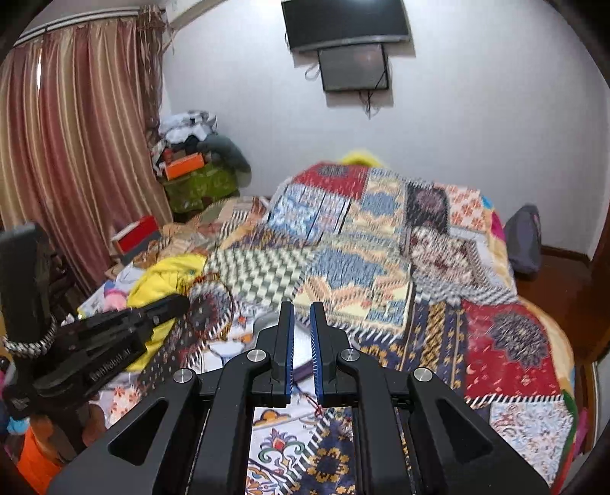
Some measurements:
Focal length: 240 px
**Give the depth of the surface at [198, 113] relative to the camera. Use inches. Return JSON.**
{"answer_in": 55.4}

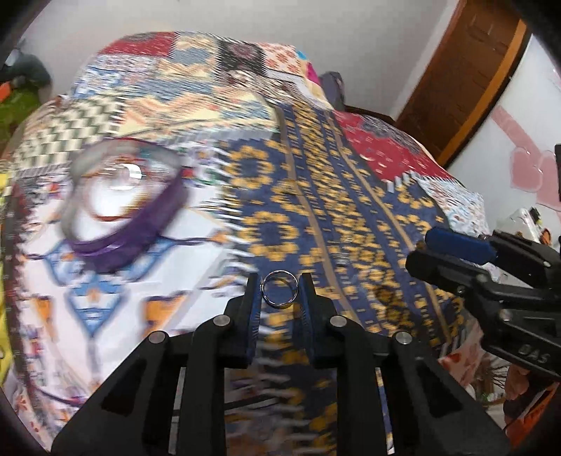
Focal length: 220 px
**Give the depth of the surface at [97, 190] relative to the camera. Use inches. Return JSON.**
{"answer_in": 4.2}

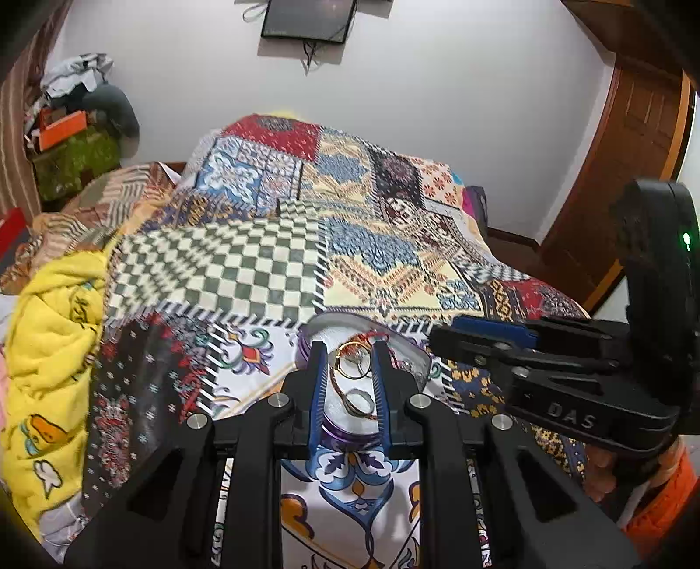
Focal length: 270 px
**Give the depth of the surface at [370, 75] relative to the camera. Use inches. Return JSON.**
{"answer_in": 41.6}

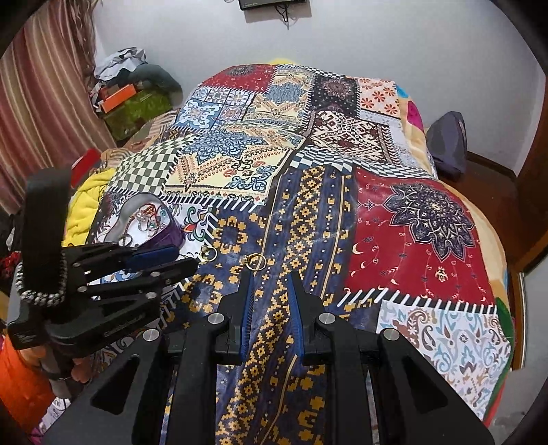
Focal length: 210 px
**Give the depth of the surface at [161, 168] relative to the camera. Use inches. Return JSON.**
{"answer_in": 12.2}

